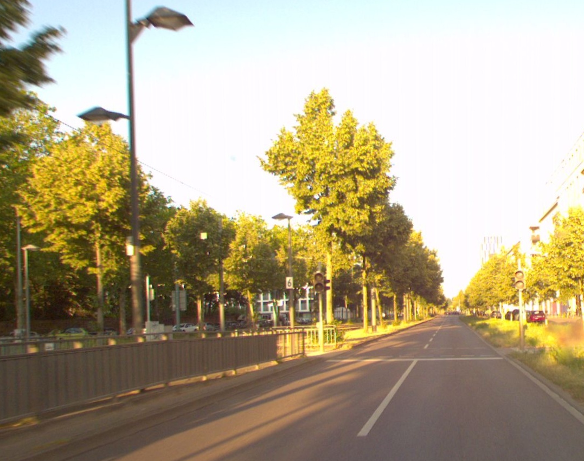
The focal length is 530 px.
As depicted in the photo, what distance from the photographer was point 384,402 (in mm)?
8527

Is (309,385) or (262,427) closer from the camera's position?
(262,427)

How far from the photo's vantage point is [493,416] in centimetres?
679

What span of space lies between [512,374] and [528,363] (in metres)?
1.96

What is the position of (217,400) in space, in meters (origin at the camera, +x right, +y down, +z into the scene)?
(-1.24, 2.98, 9.75)

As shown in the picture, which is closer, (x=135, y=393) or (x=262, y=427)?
(x=262, y=427)

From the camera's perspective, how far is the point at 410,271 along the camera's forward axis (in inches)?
2040

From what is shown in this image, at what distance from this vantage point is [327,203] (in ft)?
76.3

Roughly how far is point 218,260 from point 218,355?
27.3 m

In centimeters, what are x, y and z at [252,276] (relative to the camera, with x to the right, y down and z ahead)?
(-290, 396, 4769)

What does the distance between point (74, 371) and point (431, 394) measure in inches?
216

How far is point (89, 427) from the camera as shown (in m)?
7.20

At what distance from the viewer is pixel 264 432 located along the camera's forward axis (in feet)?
22.4

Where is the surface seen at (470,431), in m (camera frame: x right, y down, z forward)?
(2.22, 2.48, 6.10)

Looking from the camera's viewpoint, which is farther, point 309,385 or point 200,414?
point 309,385

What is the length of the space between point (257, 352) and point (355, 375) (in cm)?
260

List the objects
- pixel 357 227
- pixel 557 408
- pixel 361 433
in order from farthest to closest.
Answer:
pixel 357 227, pixel 557 408, pixel 361 433

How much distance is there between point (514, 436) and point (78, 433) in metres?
5.17

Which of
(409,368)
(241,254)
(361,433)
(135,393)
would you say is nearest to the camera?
(361,433)

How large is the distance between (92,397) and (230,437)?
7.31ft

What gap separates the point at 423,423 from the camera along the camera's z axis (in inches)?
262

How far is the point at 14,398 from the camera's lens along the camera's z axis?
22.3ft

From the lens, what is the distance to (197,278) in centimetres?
3636
